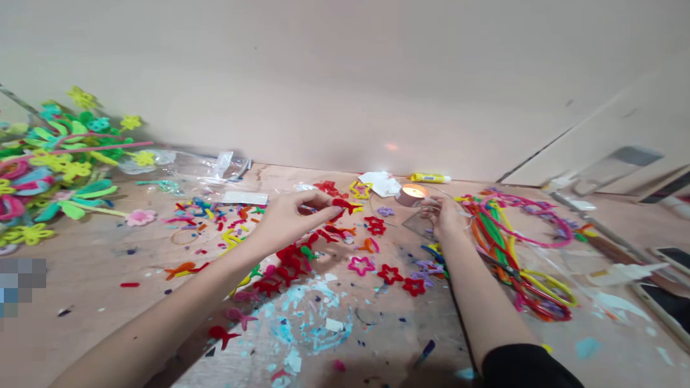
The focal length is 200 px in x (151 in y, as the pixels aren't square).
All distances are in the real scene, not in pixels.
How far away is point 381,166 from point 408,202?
0.596 feet

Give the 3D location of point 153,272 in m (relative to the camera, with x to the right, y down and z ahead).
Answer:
(-0.285, 0.155, 0.264)

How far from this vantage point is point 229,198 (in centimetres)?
41.1

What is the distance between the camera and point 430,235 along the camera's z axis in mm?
438

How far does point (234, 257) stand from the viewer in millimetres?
179

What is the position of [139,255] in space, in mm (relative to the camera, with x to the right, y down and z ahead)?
(-324, 128, 281)

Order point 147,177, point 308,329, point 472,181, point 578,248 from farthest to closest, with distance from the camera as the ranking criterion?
point 472,181
point 578,248
point 147,177
point 308,329

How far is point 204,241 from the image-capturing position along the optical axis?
0.325 metres

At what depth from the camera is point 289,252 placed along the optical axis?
1.081 feet

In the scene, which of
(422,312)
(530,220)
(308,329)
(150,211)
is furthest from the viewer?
(530,220)

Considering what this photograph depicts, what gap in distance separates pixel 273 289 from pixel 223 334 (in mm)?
85

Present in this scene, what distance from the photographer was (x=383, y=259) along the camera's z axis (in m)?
0.363

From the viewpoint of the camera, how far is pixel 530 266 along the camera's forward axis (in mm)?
416

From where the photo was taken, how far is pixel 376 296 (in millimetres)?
303

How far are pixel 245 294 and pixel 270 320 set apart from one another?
55 millimetres

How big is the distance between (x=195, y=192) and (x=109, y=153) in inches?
9.12

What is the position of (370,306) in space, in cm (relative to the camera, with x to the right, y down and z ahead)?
(3.7, 21.8, 28.8)

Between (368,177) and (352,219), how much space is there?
0.188 m

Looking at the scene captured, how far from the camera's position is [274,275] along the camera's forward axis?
29.4 centimetres

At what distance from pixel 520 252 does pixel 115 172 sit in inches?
34.96

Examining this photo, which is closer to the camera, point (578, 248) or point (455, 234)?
point (455, 234)

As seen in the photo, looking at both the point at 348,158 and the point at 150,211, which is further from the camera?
the point at 348,158

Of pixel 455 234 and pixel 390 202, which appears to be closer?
pixel 455 234
